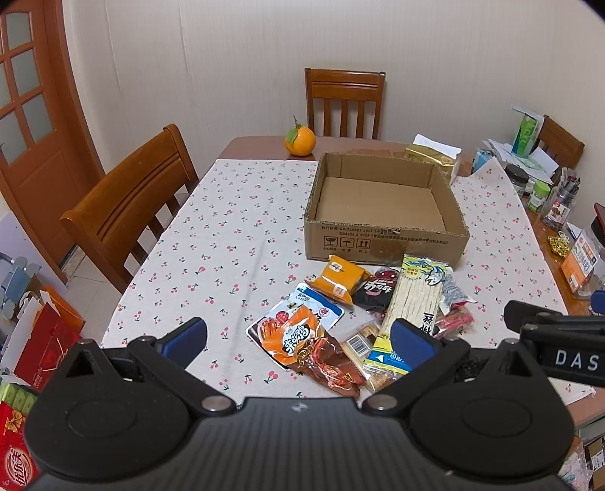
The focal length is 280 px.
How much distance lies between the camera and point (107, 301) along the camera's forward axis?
1.313m

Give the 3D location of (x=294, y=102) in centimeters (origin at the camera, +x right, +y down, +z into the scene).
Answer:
(-2.3, -78.5, 131.6)

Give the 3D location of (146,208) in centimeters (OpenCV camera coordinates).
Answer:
(-34.4, -10.2, 56.2)

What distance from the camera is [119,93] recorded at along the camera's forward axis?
1.286 meters

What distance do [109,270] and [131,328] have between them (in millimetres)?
158

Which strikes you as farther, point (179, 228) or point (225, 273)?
point (179, 228)

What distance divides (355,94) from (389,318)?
47.68 inches

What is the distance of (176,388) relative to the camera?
0.207 feet

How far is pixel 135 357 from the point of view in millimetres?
75

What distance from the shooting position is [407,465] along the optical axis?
3.8 centimetres

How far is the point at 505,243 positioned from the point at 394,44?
3.709ft

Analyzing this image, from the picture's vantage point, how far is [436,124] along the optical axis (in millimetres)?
1266

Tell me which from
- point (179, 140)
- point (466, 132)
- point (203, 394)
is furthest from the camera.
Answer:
point (466, 132)

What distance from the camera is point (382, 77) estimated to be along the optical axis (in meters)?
1.103

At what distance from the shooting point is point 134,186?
527 millimetres

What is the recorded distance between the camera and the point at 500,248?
45.0cm

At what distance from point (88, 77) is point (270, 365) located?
2.060 metres

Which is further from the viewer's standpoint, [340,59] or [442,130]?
[442,130]

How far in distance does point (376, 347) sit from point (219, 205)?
41.7 cm

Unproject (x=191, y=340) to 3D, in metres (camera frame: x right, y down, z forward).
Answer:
(-0.048, 0.038, 0.115)

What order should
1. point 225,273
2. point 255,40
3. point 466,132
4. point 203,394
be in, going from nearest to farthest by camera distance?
point 203,394
point 225,273
point 255,40
point 466,132

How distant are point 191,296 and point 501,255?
554mm

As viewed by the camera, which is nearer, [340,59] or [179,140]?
[179,140]
